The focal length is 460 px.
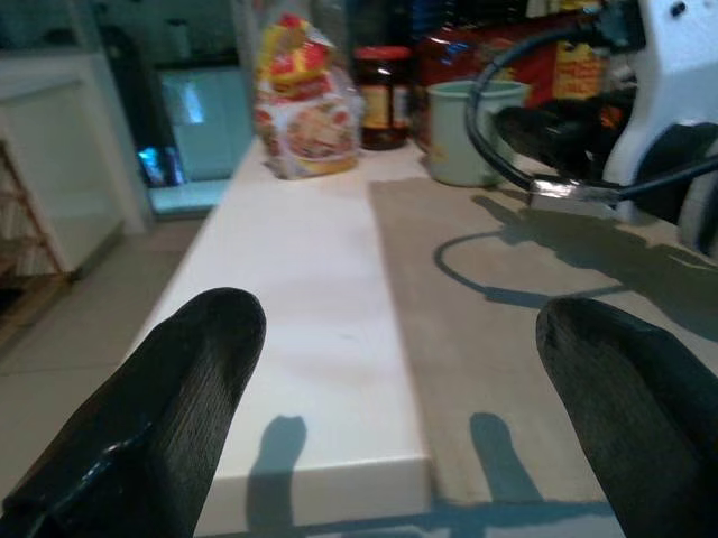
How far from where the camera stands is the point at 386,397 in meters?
0.196

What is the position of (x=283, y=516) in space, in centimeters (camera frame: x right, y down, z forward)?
(-3.2, 9.7, 17.8)

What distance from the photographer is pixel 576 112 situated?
0.247 m

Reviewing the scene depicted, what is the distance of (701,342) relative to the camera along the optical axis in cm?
20.8

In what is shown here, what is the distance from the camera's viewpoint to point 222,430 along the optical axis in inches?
3.28

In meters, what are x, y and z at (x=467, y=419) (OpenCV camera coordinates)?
(0.041, 0.060, 0.181)

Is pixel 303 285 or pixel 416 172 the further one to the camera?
pixel 416 172

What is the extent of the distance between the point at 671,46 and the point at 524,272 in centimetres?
13.1

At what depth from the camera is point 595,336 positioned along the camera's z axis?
0.081 meters

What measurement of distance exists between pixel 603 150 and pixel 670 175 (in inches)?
2.12

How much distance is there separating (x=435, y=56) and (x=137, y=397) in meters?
0.464

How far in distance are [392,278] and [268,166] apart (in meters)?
0.278

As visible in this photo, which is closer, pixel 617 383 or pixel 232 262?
pixel 617 383

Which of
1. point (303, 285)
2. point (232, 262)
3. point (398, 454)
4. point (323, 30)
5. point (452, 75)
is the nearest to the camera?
point (398, 454)

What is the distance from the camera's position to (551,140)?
0.249m

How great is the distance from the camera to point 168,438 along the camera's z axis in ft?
0.200

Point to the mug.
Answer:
[454,129]

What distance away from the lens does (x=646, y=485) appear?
0.220ft
